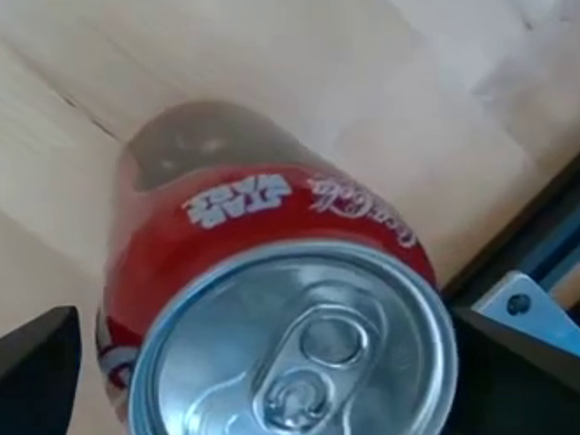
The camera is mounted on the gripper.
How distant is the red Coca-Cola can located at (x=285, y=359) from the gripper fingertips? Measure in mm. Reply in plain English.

The straight-line distance between the gripper tips and the red Coca-Cola can located at (x=285, y=359) is 28 mm.

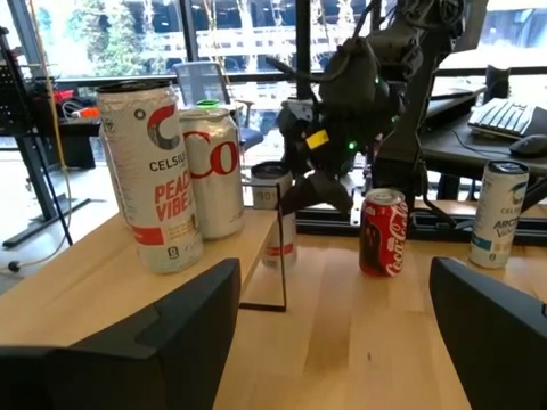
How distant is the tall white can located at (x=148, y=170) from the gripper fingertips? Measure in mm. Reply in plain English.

The straight-line distance between the gripper tips and the tall white can located at (x=148, y=170) is 215 mm.

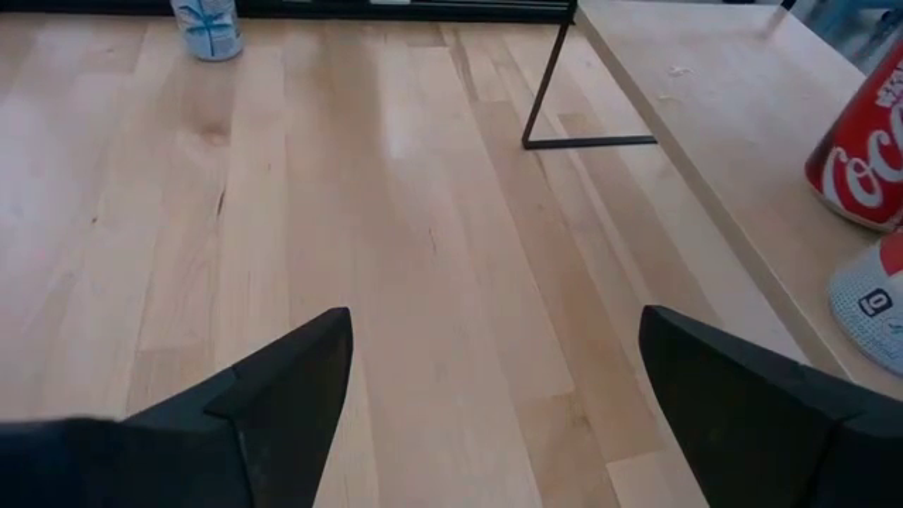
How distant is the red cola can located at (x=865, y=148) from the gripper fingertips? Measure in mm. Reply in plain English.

The straight-line distance between the gripper tips and the red cola can located at (x=865, y=148) is 221 mm.

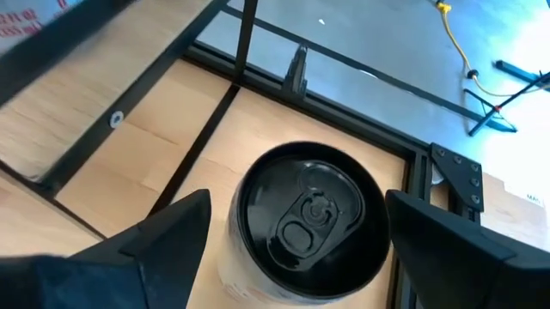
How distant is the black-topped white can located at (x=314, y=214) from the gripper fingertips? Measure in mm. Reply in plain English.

The straight-line distance between the gripper tips and the black-topped white can located at (x=314, y=214) is 13 mm.

